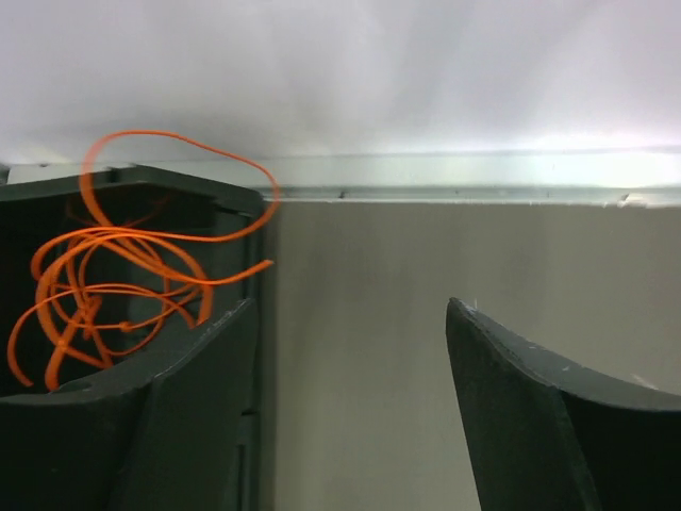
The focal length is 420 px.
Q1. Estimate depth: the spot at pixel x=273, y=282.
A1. About 0.258 m.

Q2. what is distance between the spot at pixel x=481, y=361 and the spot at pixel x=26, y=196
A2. About 0.237 m.

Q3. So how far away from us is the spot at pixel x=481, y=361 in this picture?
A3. About 0.107 m.

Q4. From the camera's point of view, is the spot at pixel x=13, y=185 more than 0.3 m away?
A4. No.

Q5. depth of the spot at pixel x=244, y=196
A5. About 0.232 m.

